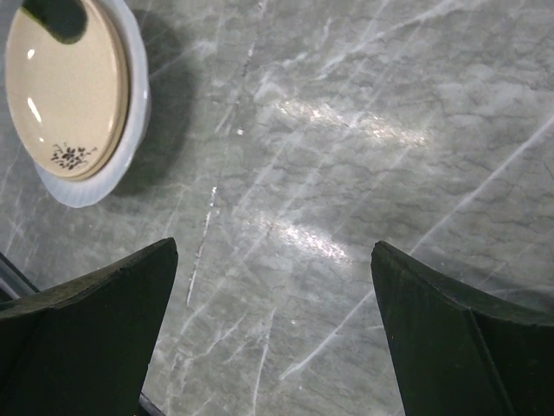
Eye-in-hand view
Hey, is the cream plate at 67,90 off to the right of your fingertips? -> No
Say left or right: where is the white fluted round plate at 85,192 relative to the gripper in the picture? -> Left
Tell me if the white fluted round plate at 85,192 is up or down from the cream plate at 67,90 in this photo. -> Down
